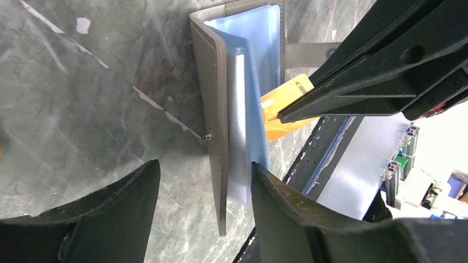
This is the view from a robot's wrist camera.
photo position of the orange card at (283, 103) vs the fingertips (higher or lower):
higher
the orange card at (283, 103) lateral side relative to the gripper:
right
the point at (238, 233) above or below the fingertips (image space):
below
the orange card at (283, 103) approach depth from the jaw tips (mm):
41
